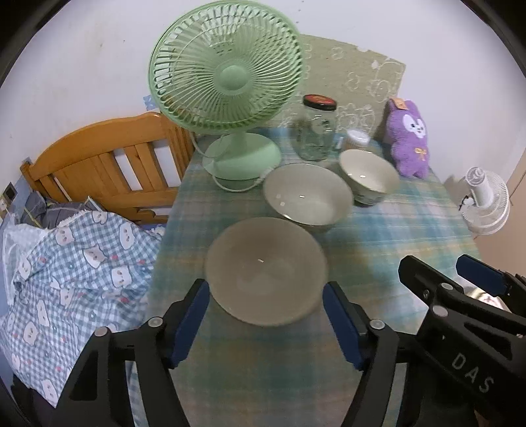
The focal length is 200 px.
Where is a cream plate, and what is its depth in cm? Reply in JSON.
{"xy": [265, 269], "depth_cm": 24.8}
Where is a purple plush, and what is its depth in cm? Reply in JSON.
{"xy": [406, 126], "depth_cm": 37.3}
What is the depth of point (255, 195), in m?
0.364
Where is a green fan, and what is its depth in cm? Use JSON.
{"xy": [225, 67], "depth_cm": 18.2}
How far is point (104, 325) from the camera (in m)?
0.348
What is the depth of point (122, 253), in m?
0.557
